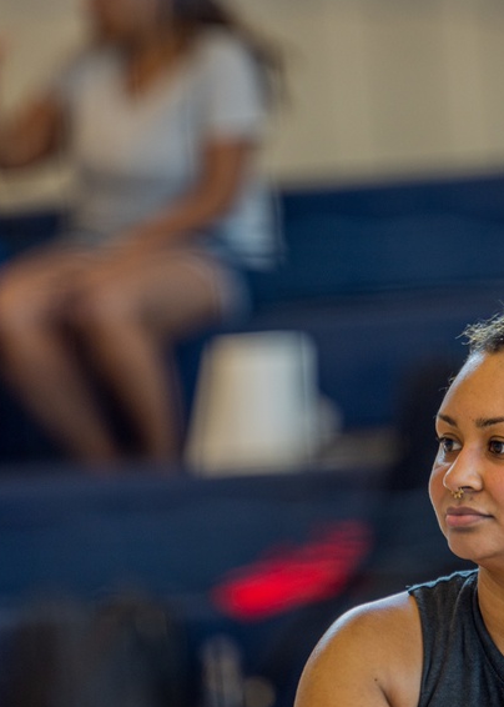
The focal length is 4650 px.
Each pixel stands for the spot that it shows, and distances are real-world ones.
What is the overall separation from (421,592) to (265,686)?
6.08m

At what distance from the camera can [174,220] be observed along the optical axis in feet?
35.5

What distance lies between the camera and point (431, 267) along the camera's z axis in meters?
12.0

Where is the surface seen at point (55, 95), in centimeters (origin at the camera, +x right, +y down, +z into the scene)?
(-48, -63, 1146)

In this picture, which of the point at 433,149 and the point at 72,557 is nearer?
the point at 72,557

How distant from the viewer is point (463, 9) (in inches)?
553

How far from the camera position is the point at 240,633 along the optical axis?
981cm

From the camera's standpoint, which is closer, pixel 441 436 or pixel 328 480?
pixel 441 436

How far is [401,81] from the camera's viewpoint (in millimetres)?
14093

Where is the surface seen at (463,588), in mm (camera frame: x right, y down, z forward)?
(165, 184, 3636)

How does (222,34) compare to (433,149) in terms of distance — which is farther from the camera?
(433,149)

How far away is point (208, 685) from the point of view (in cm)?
974

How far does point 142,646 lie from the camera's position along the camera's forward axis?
31.2 ft

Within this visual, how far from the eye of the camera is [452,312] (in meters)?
11.1

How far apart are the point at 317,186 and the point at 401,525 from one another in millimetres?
2823

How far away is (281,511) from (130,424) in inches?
24.0

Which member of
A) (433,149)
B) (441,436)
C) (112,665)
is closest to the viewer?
(441,436)

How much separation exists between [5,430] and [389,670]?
8.05 m

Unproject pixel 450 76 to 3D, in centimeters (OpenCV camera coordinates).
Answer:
(60, -83, 1407)

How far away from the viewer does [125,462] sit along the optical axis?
10958 mm

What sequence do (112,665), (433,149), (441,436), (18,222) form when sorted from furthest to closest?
(433,149), (18,222), (112,665), (441,436)

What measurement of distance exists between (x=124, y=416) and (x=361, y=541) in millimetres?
1286

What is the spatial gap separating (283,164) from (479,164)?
2.04 feet
